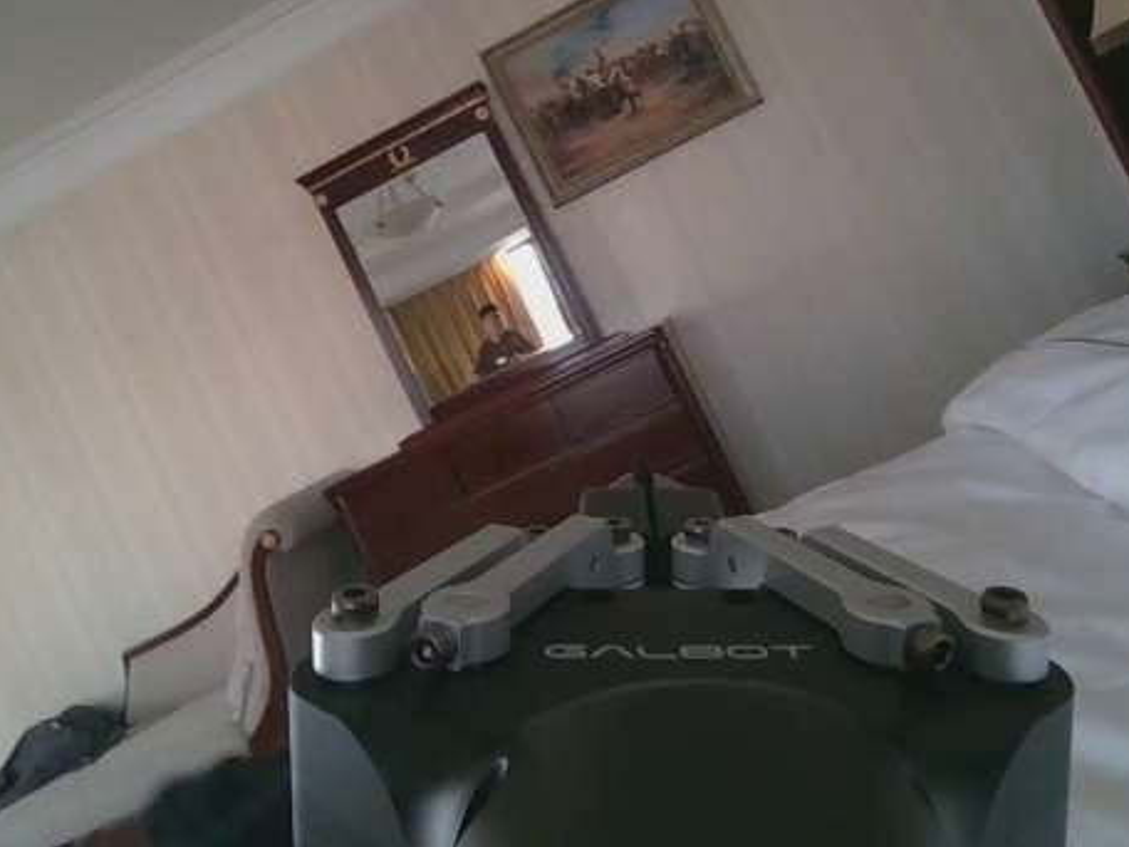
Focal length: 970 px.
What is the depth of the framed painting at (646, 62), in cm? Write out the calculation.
True span ≈ 79.2 cm
Opposite edges: (518, 128), (720, 24)
Span in pixels = √((720 - 518)² + (128 - 24)²) = 227 px
Depth = focal length × true span / span in pixels = 970 × 79.2 / 227 = 338.4 cm
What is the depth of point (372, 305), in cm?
344.5
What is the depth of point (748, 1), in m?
3.344
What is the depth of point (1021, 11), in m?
3.233
